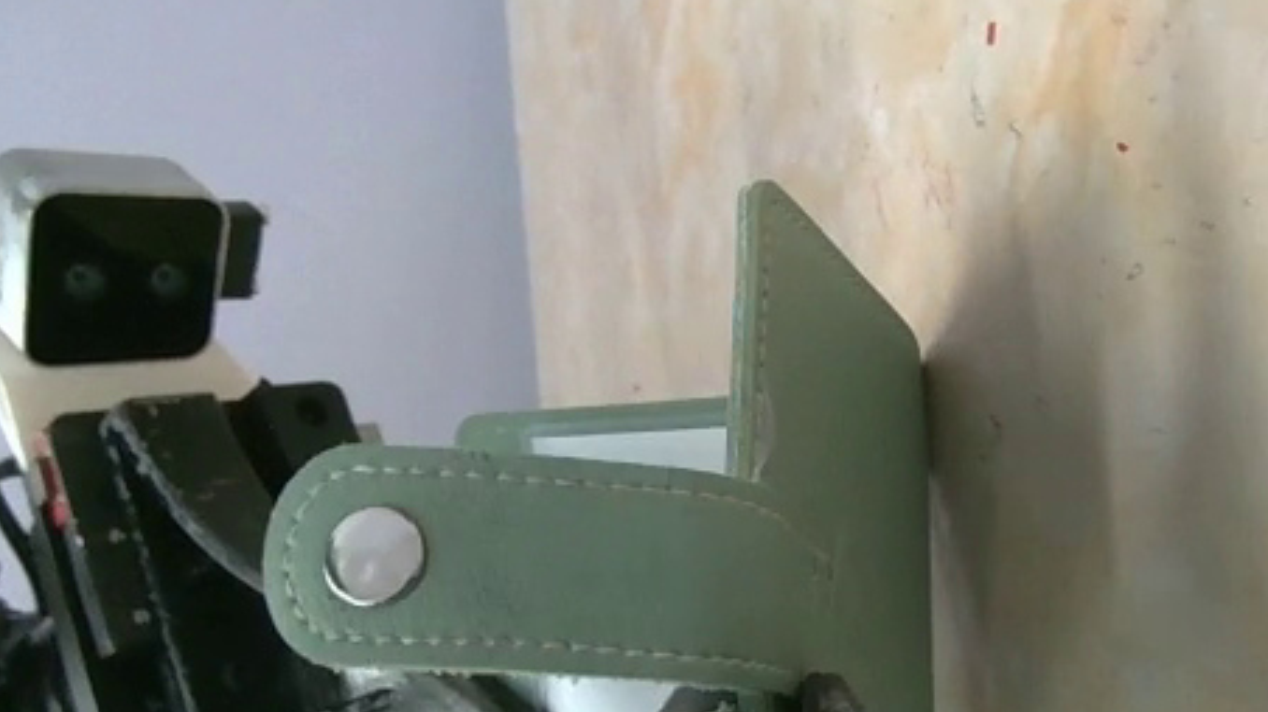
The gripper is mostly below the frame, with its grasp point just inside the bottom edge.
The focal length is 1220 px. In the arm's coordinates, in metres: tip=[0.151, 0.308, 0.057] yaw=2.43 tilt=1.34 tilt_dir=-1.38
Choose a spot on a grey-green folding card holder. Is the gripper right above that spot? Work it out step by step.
Grey-green folding card holder: at (736, 578)
Going straight down, the gripper lands at: (1109, 663)
Error right in the image ≈ 0.020 m (as if seen from straight overhead; perspective puts the point's pixel left of the landing spot)
Error up in the image ≈ 0.021 m
Image right, in the arm's axes = (cos(yaw), sin(yaw)) = (cos(2.43), sin(2.43)) = (-0.757, 0.653)
Image up, in the arm's axes = (-sin(yaw), cos(yaw)) = (-0.653, -0.757)
Move = error right · image right + error up · image up = 0.020 · (-0.757, 0.653) + 0.021 · (-0.653, -0.757) = (-0.029, -0.003) m
Target = tip + move = (0.151, 0.308) + (-0.029, -0.003) = (0.122, 0.305) m
Distance to move = √((-0.029)² + (-0.003)²) = 0.029 m
Lined up (within 0.02 m)? 0.029 ≥ 0.02, so no
